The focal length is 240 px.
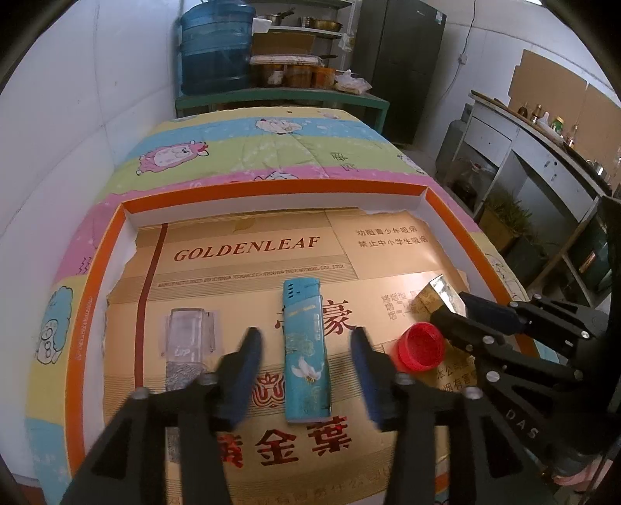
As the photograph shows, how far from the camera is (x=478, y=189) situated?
108.3 centimetres

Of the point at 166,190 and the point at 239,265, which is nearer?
the point at 239,265

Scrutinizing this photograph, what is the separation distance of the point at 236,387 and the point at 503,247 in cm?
132.3

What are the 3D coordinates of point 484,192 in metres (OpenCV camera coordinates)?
(1.018, -0.454, 1.041)

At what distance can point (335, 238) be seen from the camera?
0.627 ft

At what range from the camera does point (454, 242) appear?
0.19 metres

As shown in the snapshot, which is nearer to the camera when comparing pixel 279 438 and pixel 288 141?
pixel 279 438

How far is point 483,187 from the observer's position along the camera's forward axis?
41.15 inches

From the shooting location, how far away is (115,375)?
98 mm

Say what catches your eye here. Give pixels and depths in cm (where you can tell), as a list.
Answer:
- gold case [438,297]: 14.4 cm
- water jug [215,51]
- orange-rimmed tray [271,188]: 18.8 cm
- turquoise lighter [306,354]: 11.7 cm
- clear plastic box [188,338]
- red bottle cap [421,348]: 13.3 cm

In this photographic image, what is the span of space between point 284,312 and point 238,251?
0.07m

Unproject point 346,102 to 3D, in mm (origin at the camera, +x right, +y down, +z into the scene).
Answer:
(146, -635, 728)

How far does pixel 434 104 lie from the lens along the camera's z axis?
1529mm

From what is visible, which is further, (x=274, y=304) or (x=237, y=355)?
(x=274, y=304)

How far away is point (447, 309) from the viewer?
137 mm

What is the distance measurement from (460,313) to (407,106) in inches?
84.58

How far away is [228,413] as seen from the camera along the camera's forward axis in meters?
0.07

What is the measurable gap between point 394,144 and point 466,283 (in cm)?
214.9
